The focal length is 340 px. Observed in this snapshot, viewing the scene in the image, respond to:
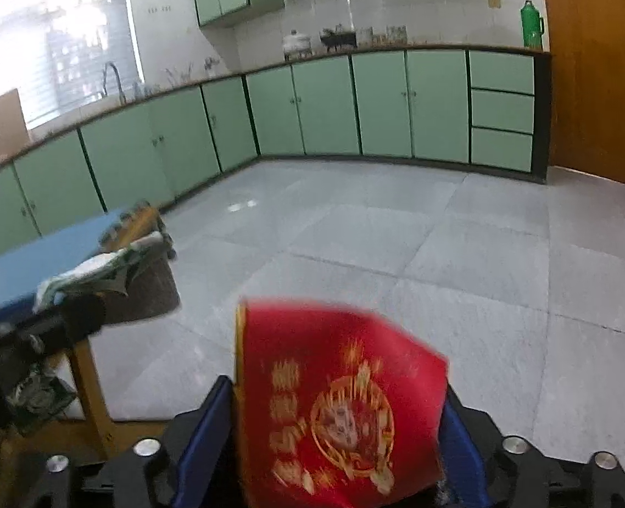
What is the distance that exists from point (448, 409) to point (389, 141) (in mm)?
2161

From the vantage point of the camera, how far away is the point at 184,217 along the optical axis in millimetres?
1937

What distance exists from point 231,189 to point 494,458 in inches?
89.56

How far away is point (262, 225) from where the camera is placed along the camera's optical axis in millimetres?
1599

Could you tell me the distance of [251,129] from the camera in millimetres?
2616

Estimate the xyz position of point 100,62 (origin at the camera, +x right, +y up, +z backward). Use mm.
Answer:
(-1585, 1477, -1854)

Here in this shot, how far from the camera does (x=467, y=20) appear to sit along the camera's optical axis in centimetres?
174.9

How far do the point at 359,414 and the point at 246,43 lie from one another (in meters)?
3.493

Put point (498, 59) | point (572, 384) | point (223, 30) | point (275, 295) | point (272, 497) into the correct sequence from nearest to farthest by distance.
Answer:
point (272, 497) < point (572, 384) < point (275, 295) < point (498, 59) < point (223, 30)

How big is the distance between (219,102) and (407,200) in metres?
1.607

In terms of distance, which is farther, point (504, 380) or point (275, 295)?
point (275, 295)

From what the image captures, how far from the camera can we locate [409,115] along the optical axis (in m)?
1.886

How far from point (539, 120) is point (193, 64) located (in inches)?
105.40

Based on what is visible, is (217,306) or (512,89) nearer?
(217,306)

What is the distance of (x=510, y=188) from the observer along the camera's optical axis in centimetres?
160.1

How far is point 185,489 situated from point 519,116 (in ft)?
6.652

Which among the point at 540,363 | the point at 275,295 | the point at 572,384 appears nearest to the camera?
the point at 572,384

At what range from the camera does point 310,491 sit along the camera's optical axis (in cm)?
9.4

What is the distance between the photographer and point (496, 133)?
5.357ft

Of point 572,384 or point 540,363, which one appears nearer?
point 572,384

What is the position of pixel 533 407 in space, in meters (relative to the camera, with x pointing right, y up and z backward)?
(0.487, -0.329, -0.572)

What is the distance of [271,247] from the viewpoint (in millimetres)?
1390

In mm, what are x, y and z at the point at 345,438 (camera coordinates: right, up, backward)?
(11, -61, -100)
